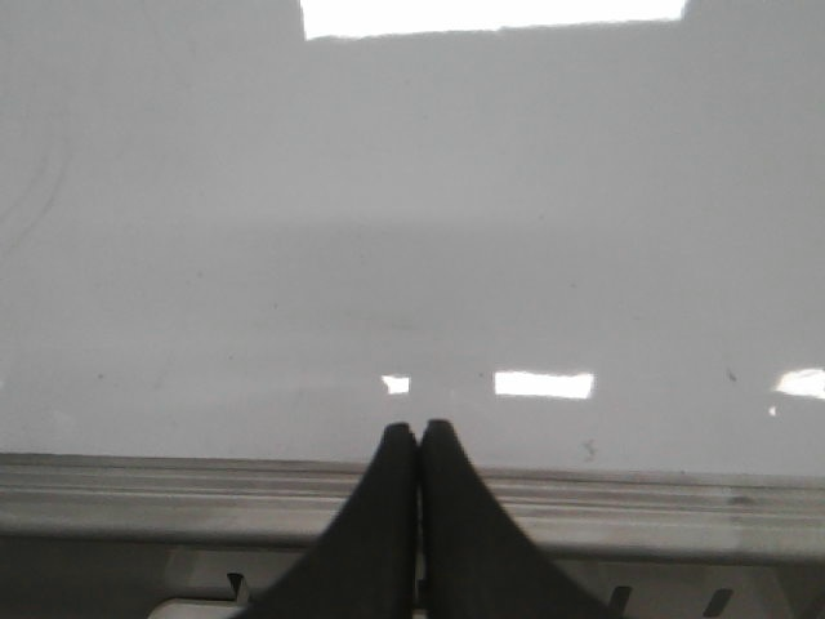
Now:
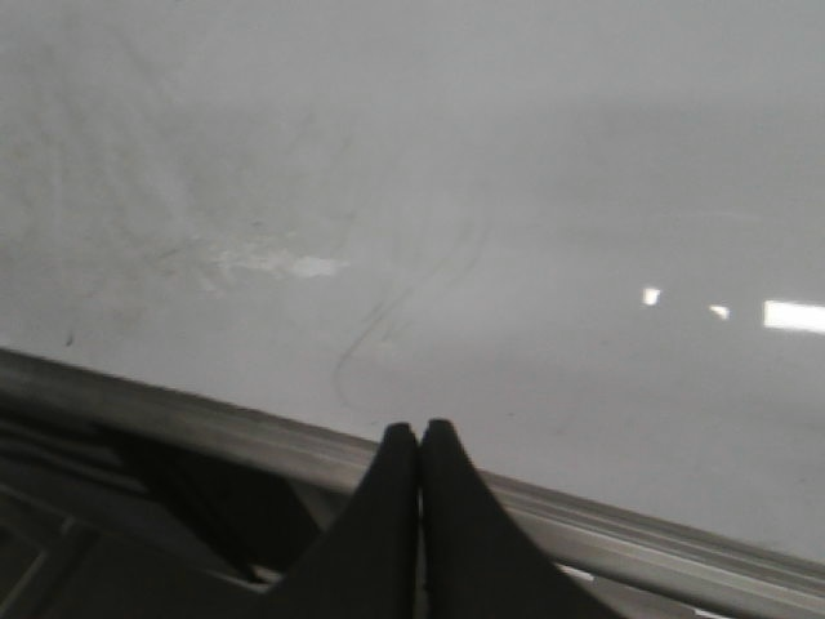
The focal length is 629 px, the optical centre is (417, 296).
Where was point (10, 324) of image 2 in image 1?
out of view
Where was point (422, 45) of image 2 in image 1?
out of view
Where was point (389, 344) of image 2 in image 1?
out of view
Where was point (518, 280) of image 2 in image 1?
[114, 205]
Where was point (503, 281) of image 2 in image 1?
[97, 208]
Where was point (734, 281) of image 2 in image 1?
[329, 183]
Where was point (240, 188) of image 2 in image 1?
out of view
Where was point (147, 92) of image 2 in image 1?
out of view
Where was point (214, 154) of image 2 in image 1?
out of view
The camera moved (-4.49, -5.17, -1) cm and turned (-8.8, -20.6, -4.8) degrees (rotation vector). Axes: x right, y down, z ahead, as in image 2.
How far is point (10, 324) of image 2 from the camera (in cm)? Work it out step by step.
In image 1: out of view, so can't triangulate
Estimated depth ≈ 28.6 cm
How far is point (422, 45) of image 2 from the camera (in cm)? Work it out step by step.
In image 1: out of view, so can't triangulate
Estimated depth ≈ 19.8 cm
